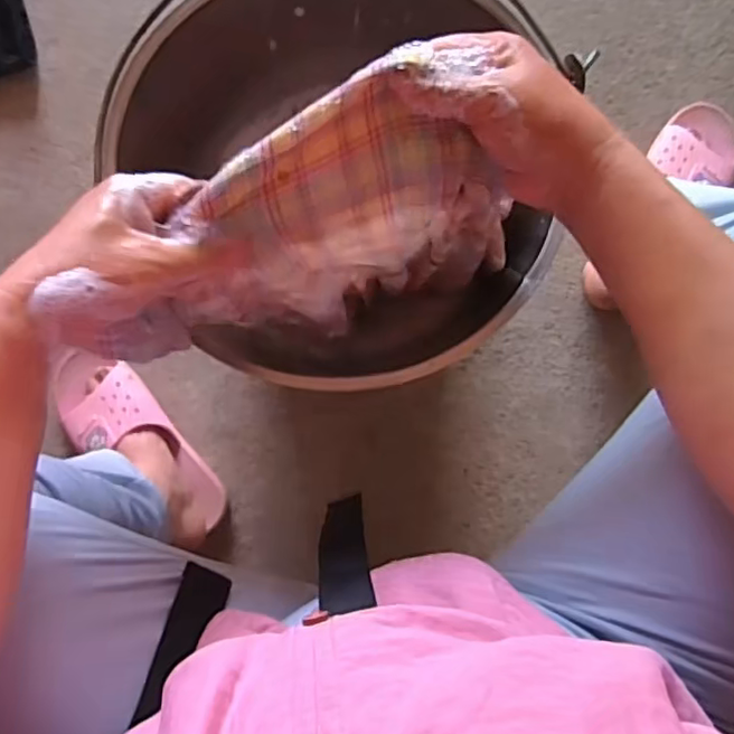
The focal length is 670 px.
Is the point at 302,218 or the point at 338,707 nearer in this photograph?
the point at 338,707

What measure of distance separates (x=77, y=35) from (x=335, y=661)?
30.97 inches

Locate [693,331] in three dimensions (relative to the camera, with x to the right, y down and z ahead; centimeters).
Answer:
(15.0, -1.6, 30.9)

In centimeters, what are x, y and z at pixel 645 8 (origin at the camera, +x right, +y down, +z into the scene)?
(31.7, -40.9, 76.9)

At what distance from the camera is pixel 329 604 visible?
0.379 metres

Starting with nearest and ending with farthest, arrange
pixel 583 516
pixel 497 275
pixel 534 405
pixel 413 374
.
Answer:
pixel 583 516 → pixel 413 374 → pixel 497 275 → pixel 534 405

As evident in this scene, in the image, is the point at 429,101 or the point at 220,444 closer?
the point at 429,101

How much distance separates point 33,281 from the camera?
12.34 inches

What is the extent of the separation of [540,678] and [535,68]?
0.283 meters

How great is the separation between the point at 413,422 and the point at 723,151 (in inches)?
17.67

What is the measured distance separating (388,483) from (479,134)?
1.558 feet

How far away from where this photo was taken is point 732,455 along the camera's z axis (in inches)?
11.93

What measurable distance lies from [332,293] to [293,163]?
12.5 centimetres

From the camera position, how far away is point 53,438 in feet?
2.447

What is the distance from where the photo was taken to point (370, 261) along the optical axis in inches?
17.49

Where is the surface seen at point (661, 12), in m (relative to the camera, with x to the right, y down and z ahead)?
(0.336, -0.404, 0.768)

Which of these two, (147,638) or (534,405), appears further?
(534,405)

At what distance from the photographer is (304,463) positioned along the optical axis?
76.3cm

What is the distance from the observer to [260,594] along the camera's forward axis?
45.9 cm

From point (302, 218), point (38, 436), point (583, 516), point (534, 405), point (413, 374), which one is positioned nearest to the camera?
point (38, 436)

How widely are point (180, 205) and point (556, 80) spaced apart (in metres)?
0.202

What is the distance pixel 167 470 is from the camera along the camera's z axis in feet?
2.240

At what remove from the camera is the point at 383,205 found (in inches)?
15.47
